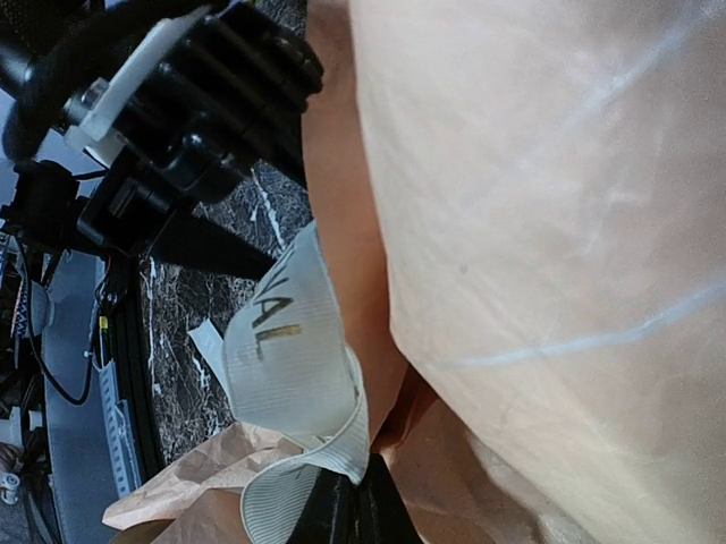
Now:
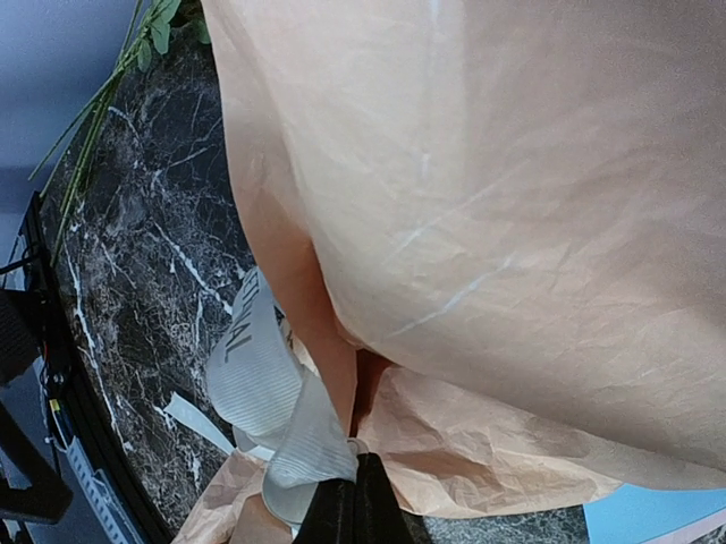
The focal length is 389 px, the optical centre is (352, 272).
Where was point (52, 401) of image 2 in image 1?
[102, 318]
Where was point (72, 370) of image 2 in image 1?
[127, 293]
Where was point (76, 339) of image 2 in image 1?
[141, 264]
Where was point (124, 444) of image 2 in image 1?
[154, 385]
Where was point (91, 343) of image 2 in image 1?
[153, 273]
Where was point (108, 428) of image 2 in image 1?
[144, 365]
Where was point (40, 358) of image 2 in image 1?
[103, 273]
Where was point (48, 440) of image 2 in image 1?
[87, 354]
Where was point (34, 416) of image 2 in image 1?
[82, 325]
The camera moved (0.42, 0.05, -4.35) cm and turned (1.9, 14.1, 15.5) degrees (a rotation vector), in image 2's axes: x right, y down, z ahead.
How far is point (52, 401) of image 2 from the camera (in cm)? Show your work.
Match in image 1: (102, 318)
Lens distortion: too large to triangulate
Depth by eye ≈ 35.7 cm
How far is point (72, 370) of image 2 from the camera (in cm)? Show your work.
Match in image 1: (127, 293)
Lens distortion: too large to triangulate
Depth by eye ≈ 32.6 cm
